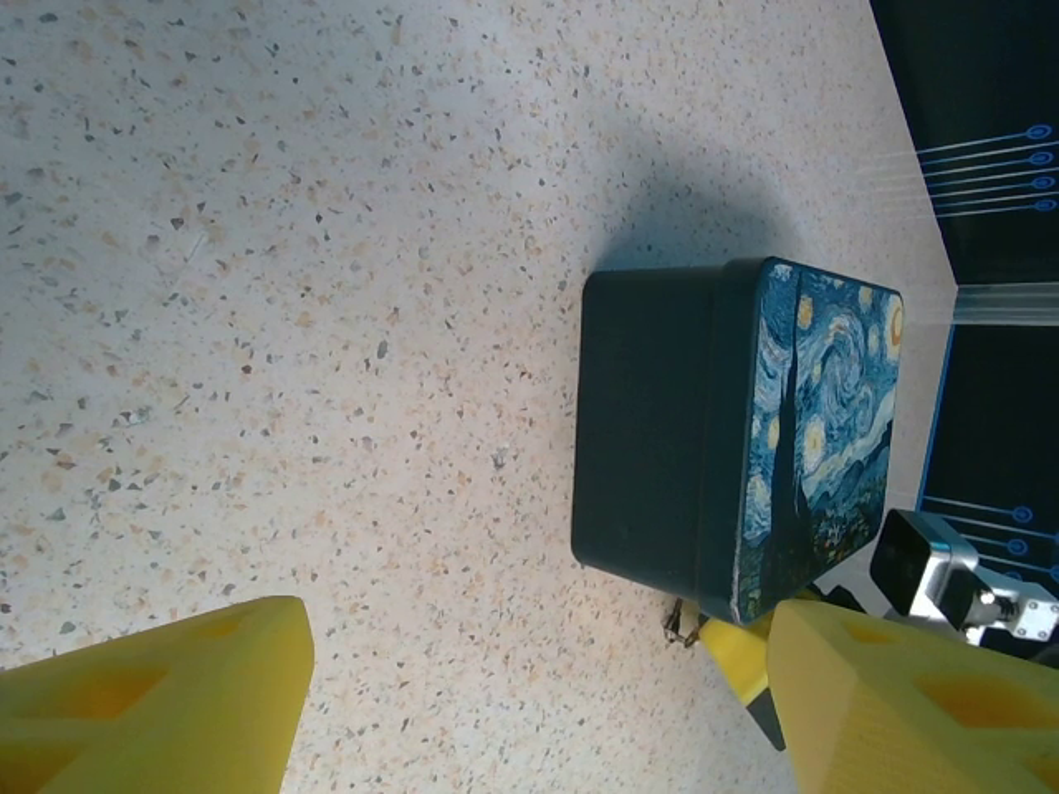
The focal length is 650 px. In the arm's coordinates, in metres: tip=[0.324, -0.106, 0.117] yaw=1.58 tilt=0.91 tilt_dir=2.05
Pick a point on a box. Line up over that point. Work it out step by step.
Box: at (662, 437)
Going straight down, the gripper lands at: (226, 500)
Error right in the image ≈ 0.141 m
Error up in the image ≈ 0.004 m
Image right, in the arm's axes = (cos(yaw), sin(yaw)) = (cos(1.58), sin(1.58)) = (-0.009, 1.000)
Image up, in the arm's axes = (-sin(yaw), cos(yaw)) = (-1.000, -0.009)
Move = error right × image right + error up × image up = 0.141 × (-0.009, 1.000) + 0.004 × (-1.000, -0.009) = (-0.005, 0.141) m
Goal = tip + move = (0.324, -0.106) + (-0.005, 0.141) = (0.319, 0.035) m
Length of the move = √((-0.005)² + 0.141²) = 0.141 m
Lined up already (within 0.02 m)? 0.141 ≥ 0.02, so no
